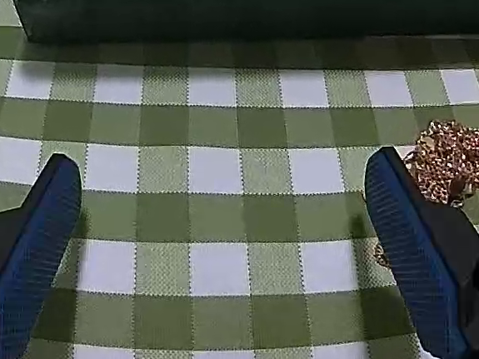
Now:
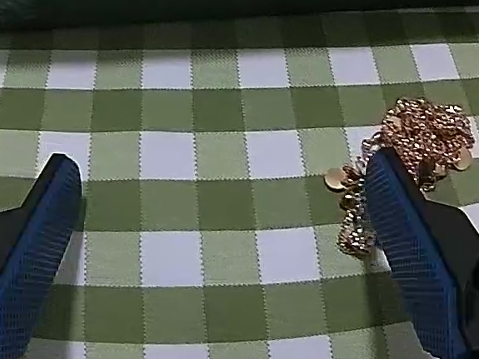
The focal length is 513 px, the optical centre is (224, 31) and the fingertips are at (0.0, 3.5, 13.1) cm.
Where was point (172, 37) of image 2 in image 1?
[216, 55]
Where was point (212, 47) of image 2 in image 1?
[254, 67]
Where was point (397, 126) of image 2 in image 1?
[430, 147]
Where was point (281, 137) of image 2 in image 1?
[322, 154]
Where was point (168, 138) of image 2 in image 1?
[215, 153]
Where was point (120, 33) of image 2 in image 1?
[165, 50]
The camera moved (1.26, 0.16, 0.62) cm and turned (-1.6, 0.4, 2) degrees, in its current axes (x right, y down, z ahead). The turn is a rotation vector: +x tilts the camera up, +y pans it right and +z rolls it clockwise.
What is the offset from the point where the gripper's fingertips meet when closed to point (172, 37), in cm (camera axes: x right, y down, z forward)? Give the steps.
In image 1: (216, 55)
Lens distortion: small
With the camera's turn undone = (216, 55) rotated by (1.6, -0.4, -2) degrees = (213, 41)
Disparity in x = 213 - 172 = 41 px
Pixels from centre = 213 - 224 = -11 px
Depth = (focal length * move right - pixels from centre * move ahead) / disparity = (513 * 1.26 - (-11) * 0.62) / 41 = (646.38 - (-6.82)) / 41 = 653.2 / 41 = 15.9 cm
Right of the camera = (x - centre x) * depth / focal length = (172 - 224) * 15.9 / 513 = -1.6 cm
Down from the camera = (y - centre y) * depth / focal length = (37 - 31) * 15.9 / 513 = 0.2 cm
Offset = (right, down, depth) - fingertips = (-1.6, 0.2, 15.9) - (0.0, 3.5, 13.1) = (-1.6, -3.3, 2.8) cm
Is that point where the fingertips would close? no
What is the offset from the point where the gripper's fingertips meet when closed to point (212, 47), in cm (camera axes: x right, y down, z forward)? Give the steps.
In image 1: (254, 67)
Lens distortion: small
With the camera's turn undone = (254, 67) rotated by (1.6, -0.4, -2) degrees = (251, 52)
Disparity in x = 251 - 212 = 39 px
Pixels from centre = 251 - 224 = 27 px
Depth = (focal length * move right - pixels from centre * move ahead) / disparity = (513 * 1.26 - 27 * 0.62) / 39 = (646.38 - 16.74) / 39 = 629.64 / 39 = 16.1 cm
Right of the camera = (x - centre x) * depth / focal length = (212 - 224) * 16.1 / 513 = -0.4 cm
Down from the camera = (y - centre y) * depth / focal length = (47 - 31) * 16.1 / 513 = 0.5 cm
Offset = (right, down, depth) - fingertips = (-0.4, 0.5, 16.1) - (0.0, 3.5, 13.1) = (-0.4, -3.0, 3.0) cm
Is that point where the fingertips would close? no
